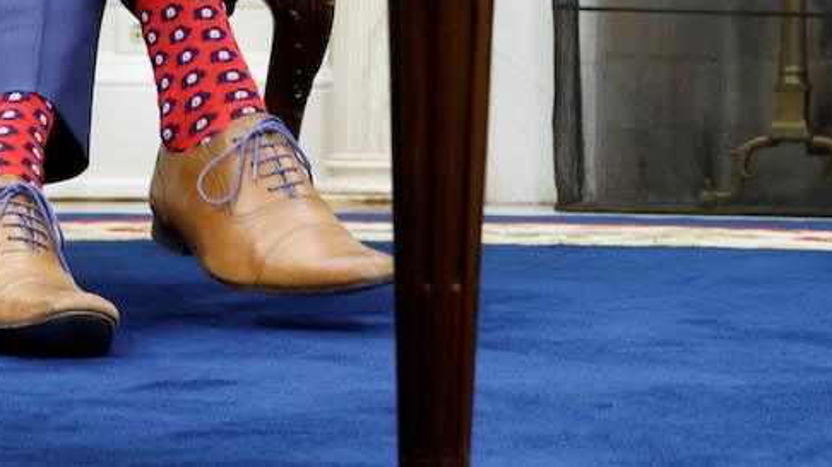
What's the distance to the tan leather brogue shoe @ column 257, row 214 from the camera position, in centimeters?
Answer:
About 308.0 cm.
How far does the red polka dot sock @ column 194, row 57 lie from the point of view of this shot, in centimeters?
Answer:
That's 309.1 cm.
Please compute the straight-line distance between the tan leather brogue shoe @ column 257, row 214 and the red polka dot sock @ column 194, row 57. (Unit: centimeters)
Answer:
16.9 cm or so.
